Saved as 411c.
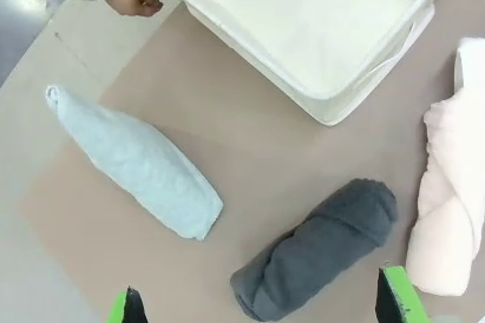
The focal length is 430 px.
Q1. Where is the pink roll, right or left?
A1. right

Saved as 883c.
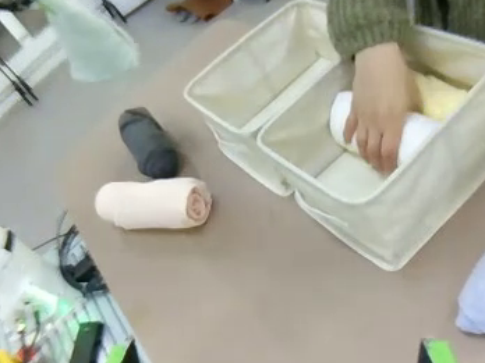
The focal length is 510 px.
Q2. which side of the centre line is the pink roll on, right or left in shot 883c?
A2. left

